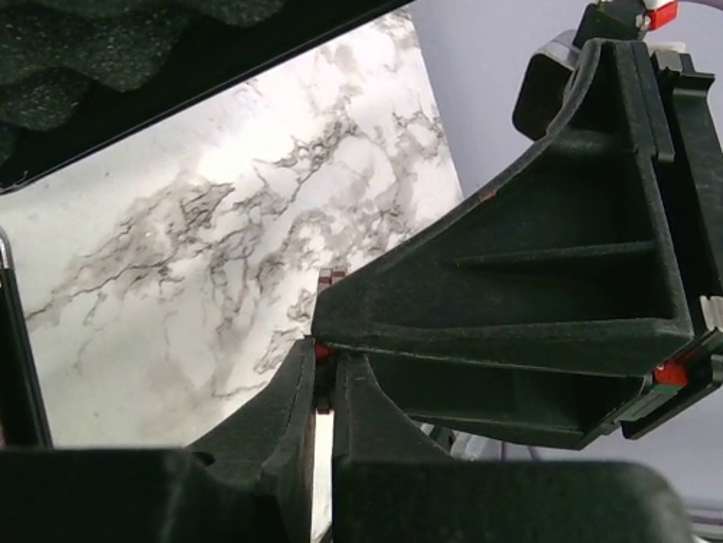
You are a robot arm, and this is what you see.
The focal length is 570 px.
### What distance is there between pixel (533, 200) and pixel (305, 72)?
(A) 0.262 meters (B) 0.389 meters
A

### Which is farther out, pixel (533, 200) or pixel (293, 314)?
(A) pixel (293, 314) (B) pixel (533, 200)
A

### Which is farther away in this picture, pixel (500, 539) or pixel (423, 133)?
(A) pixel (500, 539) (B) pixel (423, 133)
B

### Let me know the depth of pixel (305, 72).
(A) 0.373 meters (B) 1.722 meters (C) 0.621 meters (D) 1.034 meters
A

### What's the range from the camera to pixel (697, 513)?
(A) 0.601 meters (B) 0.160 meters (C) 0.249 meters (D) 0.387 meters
A

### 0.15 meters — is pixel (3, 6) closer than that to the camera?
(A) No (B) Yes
B

